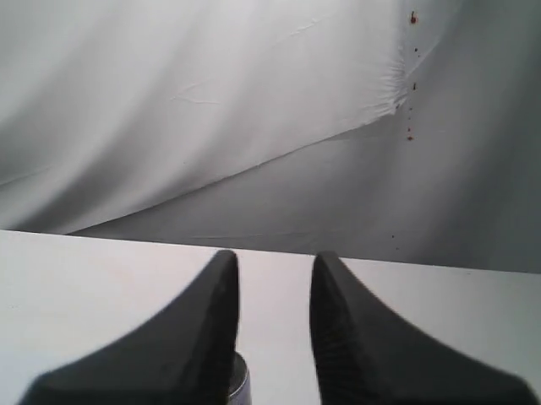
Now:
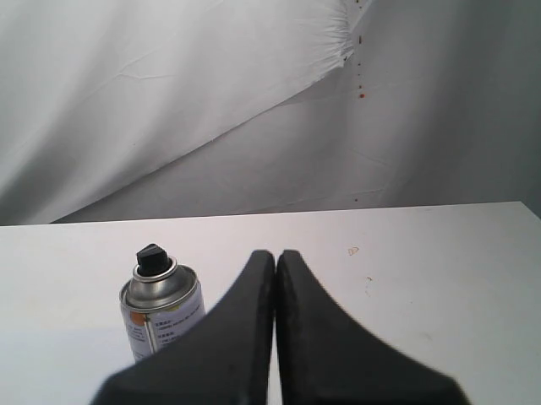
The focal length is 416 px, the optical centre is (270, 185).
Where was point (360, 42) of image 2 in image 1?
[414, 88]
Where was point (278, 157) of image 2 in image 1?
[319, 188]
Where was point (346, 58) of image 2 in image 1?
[398, 106]
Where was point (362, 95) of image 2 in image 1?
[410, 138]
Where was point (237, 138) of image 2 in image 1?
[281, 166]
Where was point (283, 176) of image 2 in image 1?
[322, 206]
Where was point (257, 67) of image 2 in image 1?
[309, 103]
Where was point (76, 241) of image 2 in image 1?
[127, 263]
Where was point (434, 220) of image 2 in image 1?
[470, 289]
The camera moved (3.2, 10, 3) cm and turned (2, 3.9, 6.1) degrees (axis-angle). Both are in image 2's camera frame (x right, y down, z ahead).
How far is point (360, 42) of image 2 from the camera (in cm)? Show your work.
Match in image 1: (414, 88)
Lens distortion: small
With the camera's turn undone = (414, 88) rotated by (-2, -3.9, -6.1) degrees = (372, 92)
Shift in y = 92 - 42 = 50 px
Pixels from centre = 92 - 185 = -93 px
Depth = (focal length · move down - pixels from centre · move ahead) / shift = (416 · 10 - (-93) · 3) / 50 = (4160 - (-279)) / 50 = 4439 / 50 = 88.8 cm
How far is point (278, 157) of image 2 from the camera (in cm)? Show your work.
Match in image 1: (319, 188)
Lens distortion: small
With the camera's turn undone = (319, 188) rotated by (-2, -3.9, -6.1) degrees = (291, 199)
Shift in y = 199 - 157 = 42 px
Pixels from centre = 199 - 185 = 14 px
Depth = (focal length · move down - pixels from centre · move ahead) / shift = (416 · 10 - 14 · 3) / 42 = (4160 - 42) / 42 = 4118 / 42 = 98.0 cm
